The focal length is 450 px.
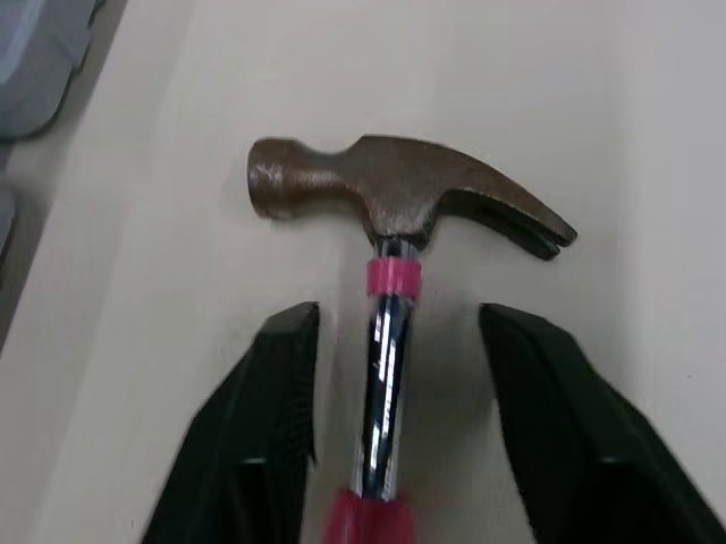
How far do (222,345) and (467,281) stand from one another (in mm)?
60

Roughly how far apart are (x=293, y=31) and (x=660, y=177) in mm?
105

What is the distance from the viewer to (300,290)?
10.7 cm

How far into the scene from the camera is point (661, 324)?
0.097 meters

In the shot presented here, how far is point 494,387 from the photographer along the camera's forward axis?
0.094 meters

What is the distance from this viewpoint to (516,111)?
0.361 ft

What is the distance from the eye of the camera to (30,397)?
0.359 ft

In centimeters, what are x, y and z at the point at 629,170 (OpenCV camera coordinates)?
(6.3, -2.5, 10.5)

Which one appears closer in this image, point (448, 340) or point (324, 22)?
point (448, 340)

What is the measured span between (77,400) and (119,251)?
0.038 meters

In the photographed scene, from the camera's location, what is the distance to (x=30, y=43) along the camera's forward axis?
0.382 ft

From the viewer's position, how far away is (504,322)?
3.61 inches

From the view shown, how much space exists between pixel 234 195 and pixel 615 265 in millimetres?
94

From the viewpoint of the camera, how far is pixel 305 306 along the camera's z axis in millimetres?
103

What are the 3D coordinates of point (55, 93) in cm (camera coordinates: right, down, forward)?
(-8.3, -4.9, 11.9)

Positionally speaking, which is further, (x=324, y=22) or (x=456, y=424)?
(x=324, y=22)

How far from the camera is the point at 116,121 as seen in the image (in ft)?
0.419

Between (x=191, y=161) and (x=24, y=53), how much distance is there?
0.163 ft

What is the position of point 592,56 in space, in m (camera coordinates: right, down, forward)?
(0.059, -0.057, 0.114)

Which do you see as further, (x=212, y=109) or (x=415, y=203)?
(x=212, y=109)

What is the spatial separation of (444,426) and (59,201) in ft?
0.388
